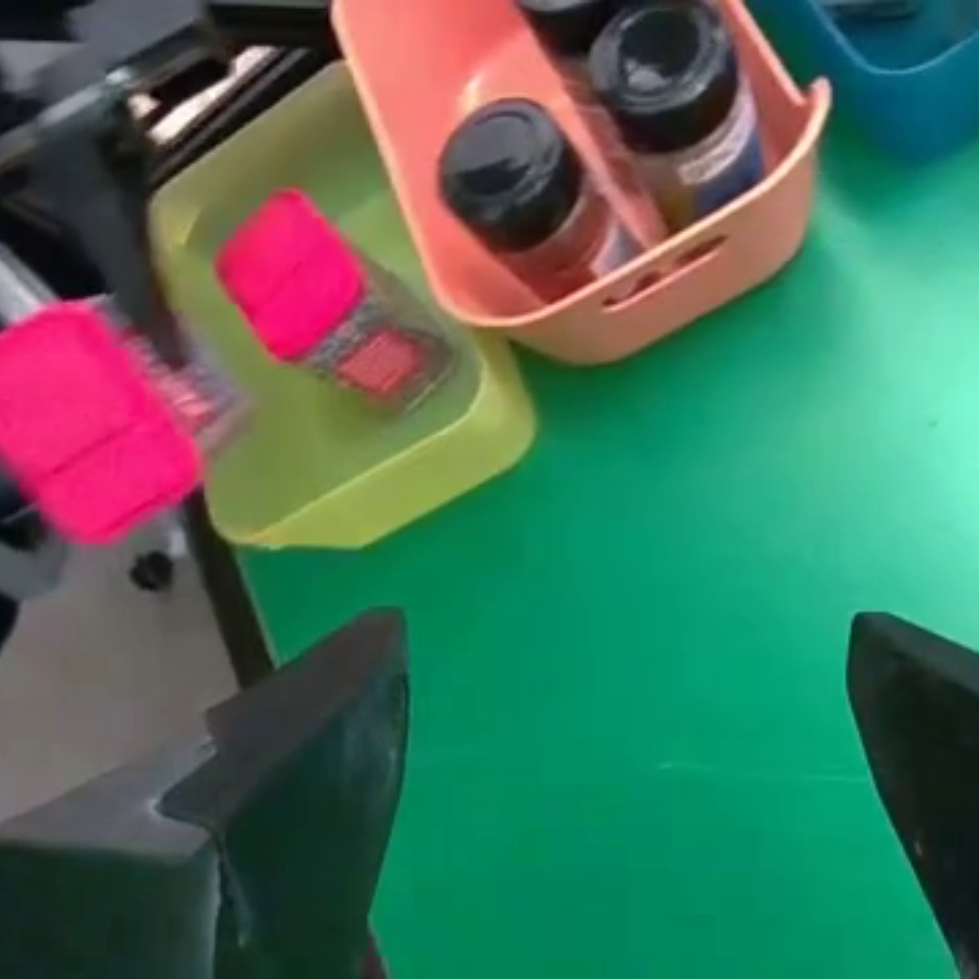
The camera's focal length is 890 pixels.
Input: Which vertical edge of the frame is the closest one to the blue tray at (936, 69), right or left?
Output: Right.
Input: After mirroring the image top-to-bottom, is the blue tray at (936, 69) on the right or left side?
Output: Right.
